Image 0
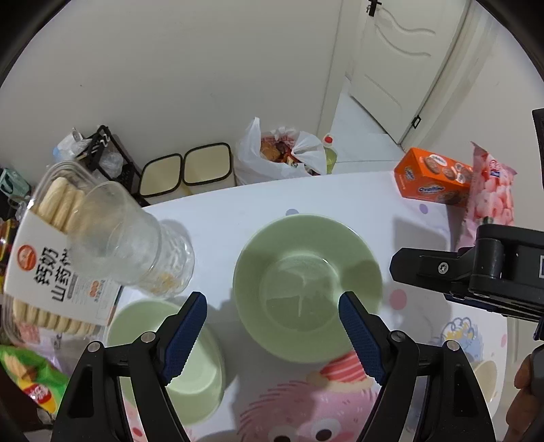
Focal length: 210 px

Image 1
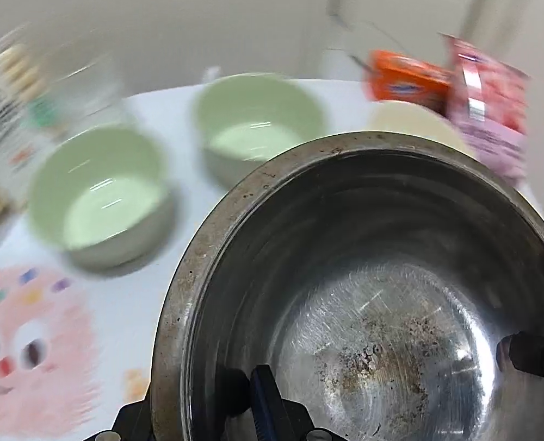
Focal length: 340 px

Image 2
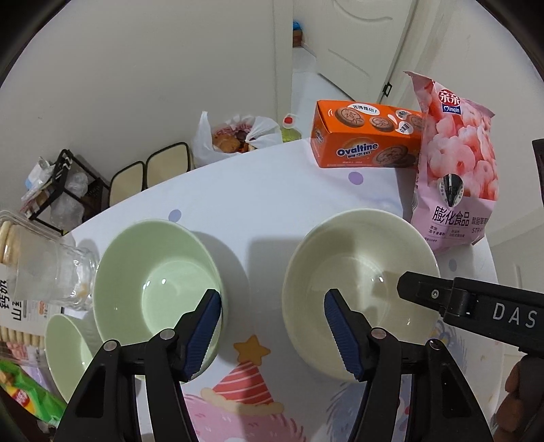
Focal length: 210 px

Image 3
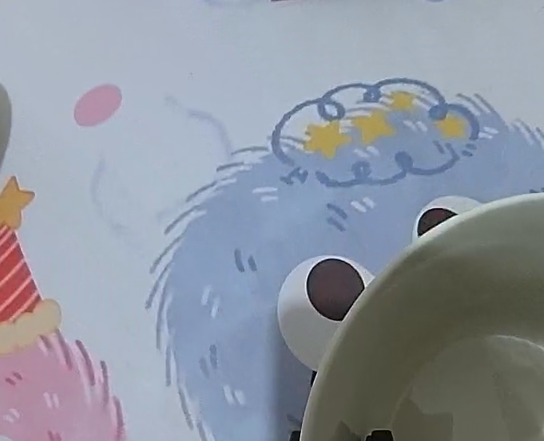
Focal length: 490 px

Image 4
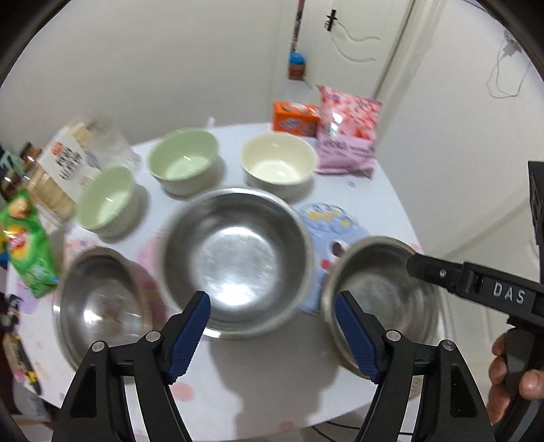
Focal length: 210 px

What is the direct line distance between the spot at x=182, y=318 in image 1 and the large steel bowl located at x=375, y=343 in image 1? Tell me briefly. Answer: Looks like 9.4 centimeters.
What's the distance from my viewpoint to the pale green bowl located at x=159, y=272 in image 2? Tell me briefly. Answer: Close to 18.1 centimeters.
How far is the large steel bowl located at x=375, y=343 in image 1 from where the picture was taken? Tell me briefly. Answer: It's 14.1 centimeters away.
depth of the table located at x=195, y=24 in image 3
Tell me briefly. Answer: The camera is 23.8 centimeters from the table located at x=195, y=24 in image 3.
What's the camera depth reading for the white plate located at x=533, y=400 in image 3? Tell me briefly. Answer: 12.2 centimeters, roughly.
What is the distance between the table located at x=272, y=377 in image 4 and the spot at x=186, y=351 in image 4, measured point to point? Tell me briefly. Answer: roughly 19.2 centimeters
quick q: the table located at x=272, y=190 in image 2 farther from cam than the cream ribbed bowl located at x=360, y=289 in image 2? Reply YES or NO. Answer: YES.
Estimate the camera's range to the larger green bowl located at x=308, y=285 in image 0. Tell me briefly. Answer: Close to 20.1 centimeters.
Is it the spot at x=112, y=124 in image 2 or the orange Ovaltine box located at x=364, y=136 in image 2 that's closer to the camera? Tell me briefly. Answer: The orange Ovaltine box located at x=364, y=136 in image 2 is the nearer one.
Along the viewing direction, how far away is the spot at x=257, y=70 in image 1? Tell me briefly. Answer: Depth: 102.3 centimeters.
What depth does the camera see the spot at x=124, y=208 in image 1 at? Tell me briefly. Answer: That's 28.3 centimeters.
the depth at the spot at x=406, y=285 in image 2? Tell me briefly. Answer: Its depth is about 11.7 centimeters.
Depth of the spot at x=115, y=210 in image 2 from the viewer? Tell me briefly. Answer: Close to 20.6 centimeters.
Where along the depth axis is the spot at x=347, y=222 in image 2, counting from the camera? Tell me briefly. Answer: Roughly 14.1 centimeters.
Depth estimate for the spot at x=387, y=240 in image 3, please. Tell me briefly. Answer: Depth: 18.2 centimeters.
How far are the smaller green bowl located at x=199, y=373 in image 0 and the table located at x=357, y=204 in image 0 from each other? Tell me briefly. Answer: I'd say 26.4 centimeters.
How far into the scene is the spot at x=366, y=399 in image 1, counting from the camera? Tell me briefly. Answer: Approximately 12.9 centimeters.
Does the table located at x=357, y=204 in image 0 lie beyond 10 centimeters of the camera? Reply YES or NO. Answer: YES.
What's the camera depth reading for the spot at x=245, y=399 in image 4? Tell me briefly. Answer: I'd estimate 20.3 centimeters.
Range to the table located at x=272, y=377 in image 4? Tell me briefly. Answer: The depth is 21.9 centimeters.
